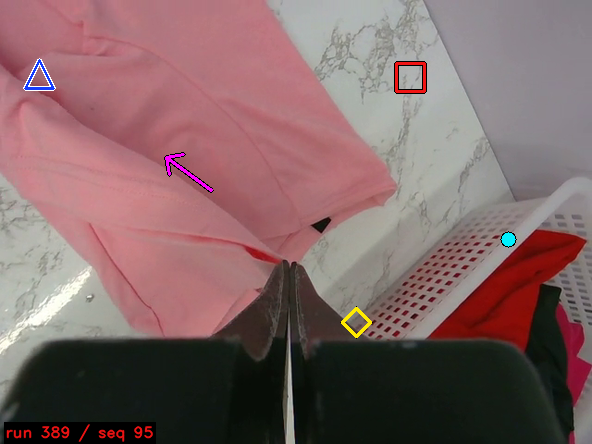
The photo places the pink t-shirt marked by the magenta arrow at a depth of twenty-seven centimetres.
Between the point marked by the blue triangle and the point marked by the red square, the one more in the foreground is the point marked by the blue triangle.
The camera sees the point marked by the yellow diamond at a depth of thirty-five centimetres.
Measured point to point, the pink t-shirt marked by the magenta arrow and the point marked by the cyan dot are twenty-seven centimetres apart.
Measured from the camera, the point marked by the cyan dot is twenty-eight centimetres away.
